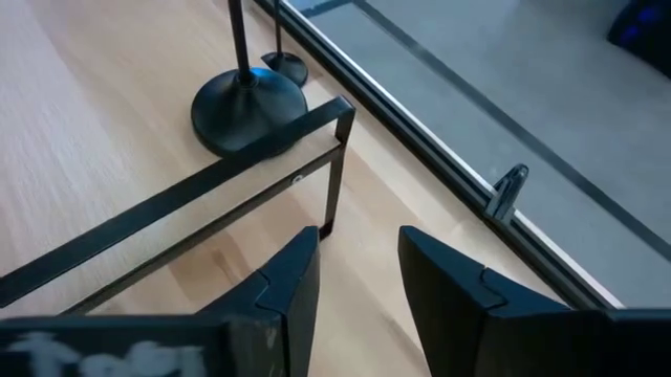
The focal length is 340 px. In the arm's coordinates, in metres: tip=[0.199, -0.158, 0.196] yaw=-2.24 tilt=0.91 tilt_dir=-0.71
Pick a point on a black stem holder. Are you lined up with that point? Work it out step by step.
Black stem holder: pixel (250, 101)
Spot straight below the gripper: (332, 339)
Offset right in the image ≈ -0.056 m
Offset up in the image ≈ 0.100 m
Image right, in the arm's axes = (cos(yaw), sin(yaw)) = (cos(-2.24), sin(-2.24)) = (-0.620, -0.784)
Image up, in the arm's axes = (-sin(yaw), cos(yaw)) = (0.784, -0.620)
Move = offset right * image right + offset up * image up = -0.056 * (-0.620, -0.784) + 0.100 * (0.784, -0.620) = (0.113, -0.018) m
New position = tip + move = (0.199, -0.158) + (0.113, -0.018) = (0.312, -0.176) m
Distance to move = sqrt(0.113^2 + (-0.018)^2) = 0.114 m
Lined up (within 0.02 m)? 0.114 >= 0.02, so no
